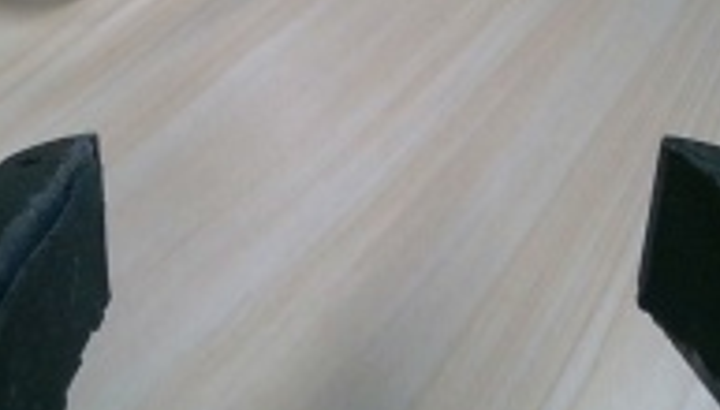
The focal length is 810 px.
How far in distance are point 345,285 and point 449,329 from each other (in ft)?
0.080

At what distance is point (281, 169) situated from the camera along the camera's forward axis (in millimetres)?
191

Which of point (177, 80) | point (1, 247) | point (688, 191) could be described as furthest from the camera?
point (177, 80)

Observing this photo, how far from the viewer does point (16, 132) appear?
180 mm

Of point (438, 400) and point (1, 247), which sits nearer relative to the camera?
point (1, 247)

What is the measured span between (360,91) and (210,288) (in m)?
0.068

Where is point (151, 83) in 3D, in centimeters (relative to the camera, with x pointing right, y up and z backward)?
(-5.2, 3.0, -19.5)

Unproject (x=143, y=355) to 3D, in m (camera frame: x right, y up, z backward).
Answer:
(-0.043, -0.030, -0.161)

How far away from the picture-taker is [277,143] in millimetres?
194

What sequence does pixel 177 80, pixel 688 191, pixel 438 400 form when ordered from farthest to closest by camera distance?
pixel 177 80 → pixel 438 400 → pixel 688 191

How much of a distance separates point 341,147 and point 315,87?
19 mm

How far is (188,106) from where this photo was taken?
194mm

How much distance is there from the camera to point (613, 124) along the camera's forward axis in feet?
0.725

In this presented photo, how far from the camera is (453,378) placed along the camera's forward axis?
173 mm

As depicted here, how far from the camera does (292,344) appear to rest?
0.169 m

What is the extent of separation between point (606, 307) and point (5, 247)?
149 millimetres

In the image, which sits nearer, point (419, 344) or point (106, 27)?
point (419, 344)

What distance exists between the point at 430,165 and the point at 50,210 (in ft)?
0.430

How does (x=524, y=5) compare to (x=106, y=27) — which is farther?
(x=524, y=5)

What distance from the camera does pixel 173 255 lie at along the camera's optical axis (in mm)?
173

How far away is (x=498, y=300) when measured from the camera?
0.609 ft

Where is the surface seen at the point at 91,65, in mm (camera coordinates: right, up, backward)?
(-66, 35, -194)

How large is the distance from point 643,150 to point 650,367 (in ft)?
0.200
